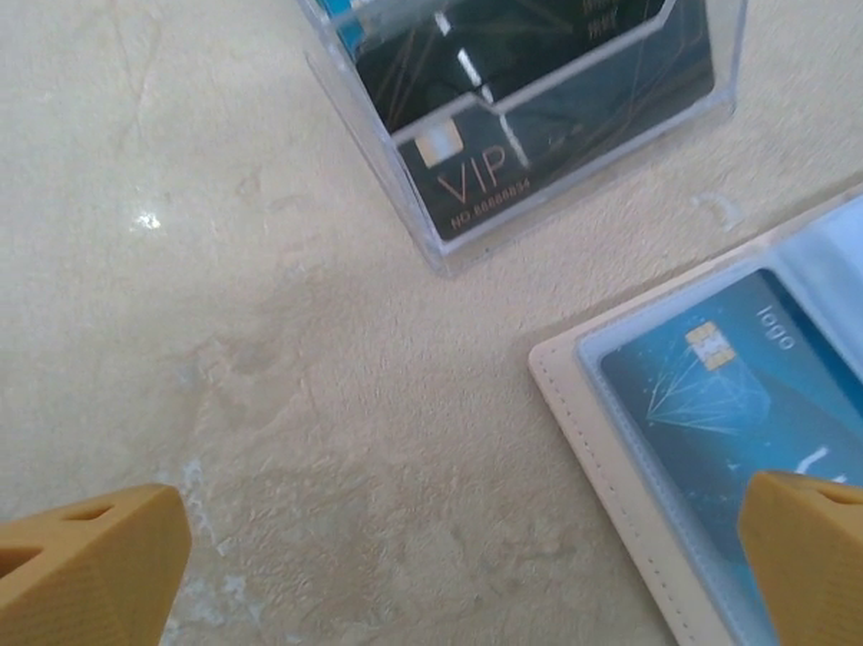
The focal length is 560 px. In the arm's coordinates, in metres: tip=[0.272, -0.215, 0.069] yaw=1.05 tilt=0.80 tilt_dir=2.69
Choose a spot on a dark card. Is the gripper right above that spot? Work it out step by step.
Dark card: at (577, 79)
Where the gripper would land: (472, 500)
Offset right in the picture ≈ 0.029 m
Offset up in the picture ≈ 0.098 m
Picture right, in the arm's axes = (cos(yaw), sin(yaw)) = (cos(1.05), sin(1.05)) = (0.498, 0.867)
Picture up, in the arm's axes = (-sin(yaw), cos(yaw)) = (-0.867, 0.498)
Move = offset right × picture right + offset up × picture up = 0.029 × (0.498, 0.867) + 0.098 × (-0.867, 0.498) = (-0.071, 0.074) m
New position = tip + move = (0.272, -0.215) + (-0.071, 0.074) = (0.201, -0.141) m
Length of the move = √((-0.071)² + 0.074²) = 0.103 m
Lined up (within 0.02 m)? 0.103 ≥ 0.02, so no
